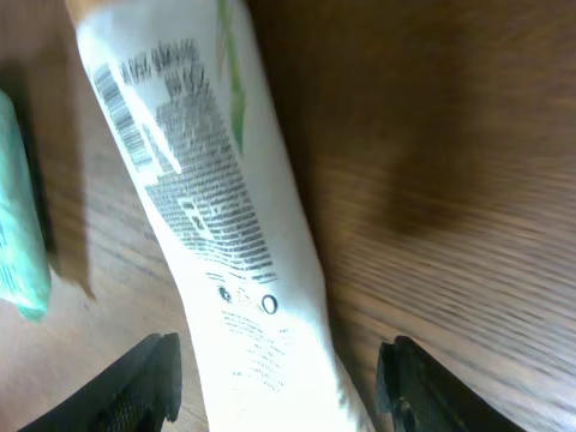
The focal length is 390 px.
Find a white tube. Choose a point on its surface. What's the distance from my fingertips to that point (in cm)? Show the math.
Where the fingertips would meet: pixel (273, 358), depth ~ 9.5 cm
White tube: pixel (229, 240), depth ~ 10.4 cm
Forward = object depth - fingertip depth = 10.4 - 9.5 = 0.9 cm
Right of the fingertips ~ -1.2 cm
Down from the fingertips ~ -2.8 cm
Total distance = sqrt(forward**2 + right**2 + down**2) = sqrt(0.9**2 + (-1.2)**2 + (-2.8)**2) = 3.2 cm
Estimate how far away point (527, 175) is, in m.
0.098
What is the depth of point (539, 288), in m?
0.103
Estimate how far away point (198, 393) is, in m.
0.189
